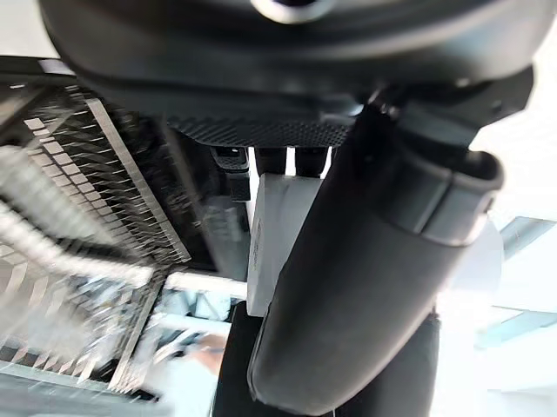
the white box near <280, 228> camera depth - 11.4 cm
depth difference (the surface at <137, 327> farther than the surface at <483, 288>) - 47.1 cm
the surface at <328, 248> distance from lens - 5.3 cm
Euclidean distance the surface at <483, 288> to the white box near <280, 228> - 12.0 cm
